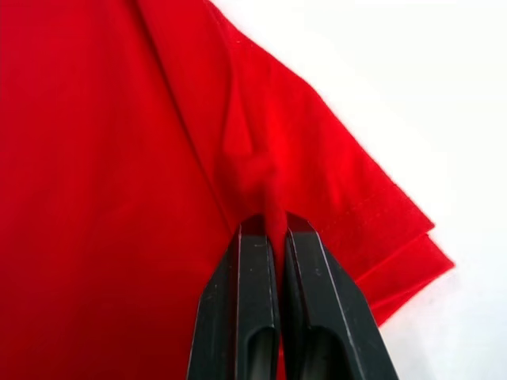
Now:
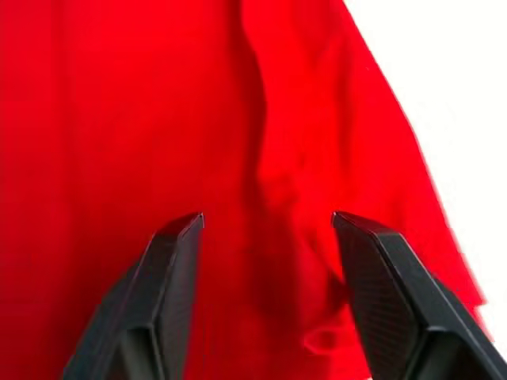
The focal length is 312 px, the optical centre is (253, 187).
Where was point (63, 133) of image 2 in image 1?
out of view
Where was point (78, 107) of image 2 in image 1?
out of view
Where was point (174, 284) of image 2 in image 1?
on the gripper
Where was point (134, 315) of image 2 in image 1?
on the gripper
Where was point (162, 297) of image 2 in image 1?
on the gripper
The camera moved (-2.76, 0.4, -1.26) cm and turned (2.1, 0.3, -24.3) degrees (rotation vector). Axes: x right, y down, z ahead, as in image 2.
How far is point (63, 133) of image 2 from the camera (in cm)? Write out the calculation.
Match in image 1: out of view, so can't triangulate
Depth by eye ≈ 11.6 cm
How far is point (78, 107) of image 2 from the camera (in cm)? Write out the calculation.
Match in image 1: out of view, so can't triangulate
Depth by eye ≈ 12.2 cm
